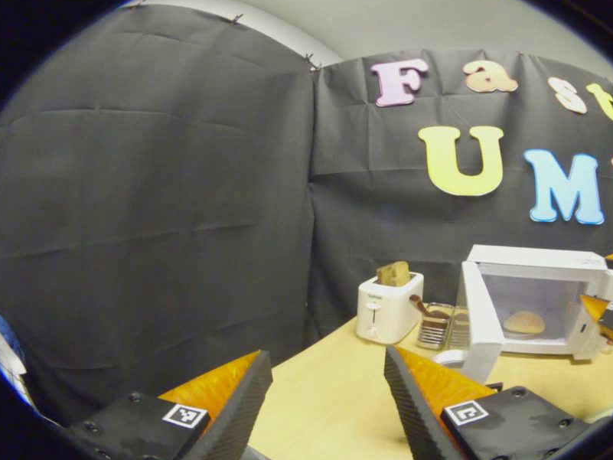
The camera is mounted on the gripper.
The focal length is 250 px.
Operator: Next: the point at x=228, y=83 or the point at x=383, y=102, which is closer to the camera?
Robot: The point at x=228, y=83
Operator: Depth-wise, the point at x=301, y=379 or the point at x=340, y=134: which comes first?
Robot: The point at x=301, y=379
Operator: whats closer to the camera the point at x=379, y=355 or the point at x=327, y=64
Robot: The point at x=379, y=355
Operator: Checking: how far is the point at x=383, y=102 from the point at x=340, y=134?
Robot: 28.7 centimetres
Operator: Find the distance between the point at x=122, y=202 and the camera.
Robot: 51.5 centimetres
